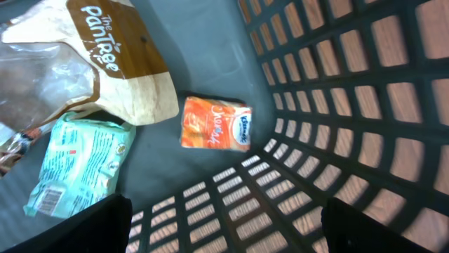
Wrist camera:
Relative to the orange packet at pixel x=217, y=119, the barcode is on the left in the image.
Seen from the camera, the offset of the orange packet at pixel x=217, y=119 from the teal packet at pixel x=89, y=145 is 4.8 inches to the right, 1.0 inches up and 0.9 inches forward.
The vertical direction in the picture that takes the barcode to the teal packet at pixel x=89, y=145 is up.
